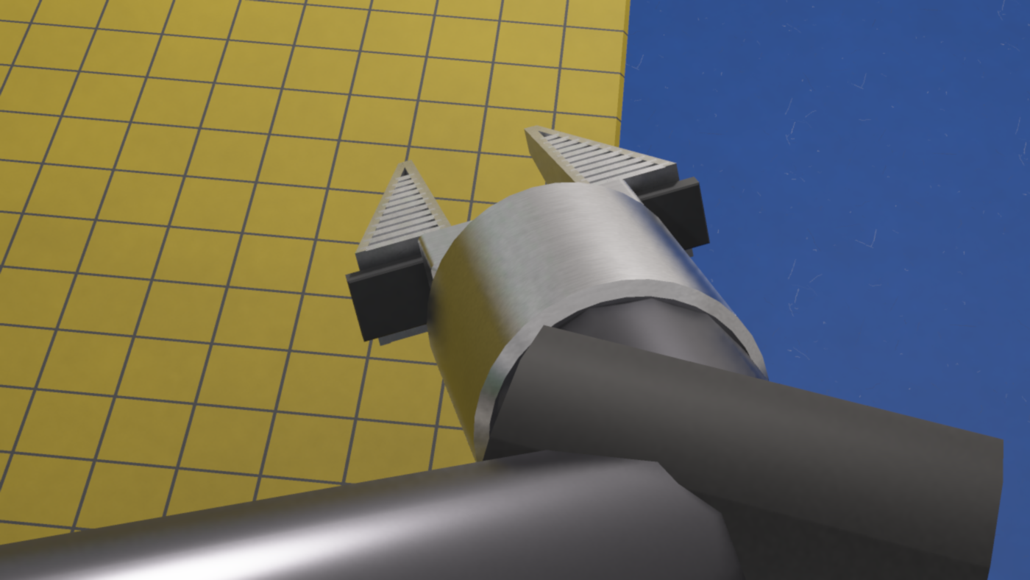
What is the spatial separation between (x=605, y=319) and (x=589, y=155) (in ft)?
0.511

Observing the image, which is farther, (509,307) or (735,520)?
(509,307)

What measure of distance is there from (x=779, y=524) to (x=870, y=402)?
1.288 meters

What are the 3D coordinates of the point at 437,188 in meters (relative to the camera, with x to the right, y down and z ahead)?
(-0.031, -0.040, 0.712)

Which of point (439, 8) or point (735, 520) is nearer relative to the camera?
point (735, 520)

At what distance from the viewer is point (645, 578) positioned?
1.006 ft

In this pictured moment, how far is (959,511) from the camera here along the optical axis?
32.5 cm

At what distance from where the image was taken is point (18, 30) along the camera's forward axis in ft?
2.526

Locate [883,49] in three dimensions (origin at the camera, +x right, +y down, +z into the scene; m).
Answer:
(0.391, -0.254, 1.918)

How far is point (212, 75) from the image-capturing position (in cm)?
75.4

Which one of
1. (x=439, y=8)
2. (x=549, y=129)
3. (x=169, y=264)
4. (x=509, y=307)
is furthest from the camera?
(x=439, y=8)

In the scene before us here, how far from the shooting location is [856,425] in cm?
34.2

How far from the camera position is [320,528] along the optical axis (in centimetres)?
28.0

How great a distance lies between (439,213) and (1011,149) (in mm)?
1392

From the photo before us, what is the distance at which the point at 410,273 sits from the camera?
512 millimetres

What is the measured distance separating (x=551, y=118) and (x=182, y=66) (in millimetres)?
156

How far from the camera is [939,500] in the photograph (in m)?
0.326

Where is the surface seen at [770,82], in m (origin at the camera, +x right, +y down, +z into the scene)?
(0.265, -0.215, 1.876)

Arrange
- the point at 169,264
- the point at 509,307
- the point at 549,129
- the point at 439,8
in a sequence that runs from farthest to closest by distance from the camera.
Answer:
the point at 439,8 > the point at 169,264 > the point at 549,129 > the point at 509,307

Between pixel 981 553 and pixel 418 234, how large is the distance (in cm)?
23.4

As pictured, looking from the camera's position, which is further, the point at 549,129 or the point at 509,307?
the point at 549,129

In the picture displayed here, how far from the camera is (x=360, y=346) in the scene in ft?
2.147

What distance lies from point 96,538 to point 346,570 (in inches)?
1.47
